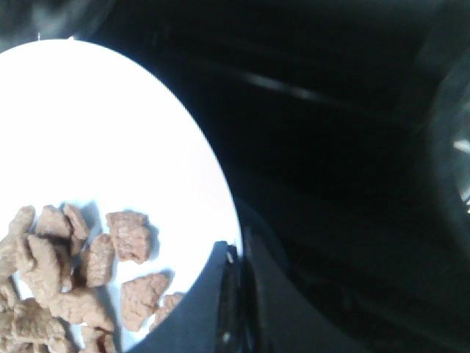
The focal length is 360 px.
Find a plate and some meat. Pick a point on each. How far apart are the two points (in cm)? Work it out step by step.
Plate: at (97, 137), depth ≈ 14.8 cm
Meat: at (141, 293), depth ≈ 14.0 cm
Offset across the image ≈ 6.4 cm
Depth offset = 14.8 - 14.0 = 0.8 cm
Distance = sqrt(offset across the image^2 + depth offset^2) = sqrt(6.4^2 + 0.8^2) = 6.4 cm
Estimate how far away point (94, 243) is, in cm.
15.0
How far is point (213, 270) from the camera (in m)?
0.09
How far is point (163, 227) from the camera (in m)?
0.14
